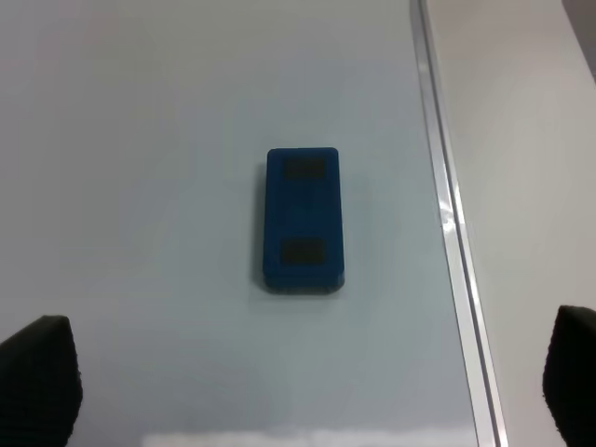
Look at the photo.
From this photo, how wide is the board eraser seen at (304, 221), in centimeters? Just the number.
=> 5.3
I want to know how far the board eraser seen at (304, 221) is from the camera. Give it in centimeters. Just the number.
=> 38.3
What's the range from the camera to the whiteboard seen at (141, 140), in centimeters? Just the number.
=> 47.5
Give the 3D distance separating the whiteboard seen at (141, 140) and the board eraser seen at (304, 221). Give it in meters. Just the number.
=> 0.179
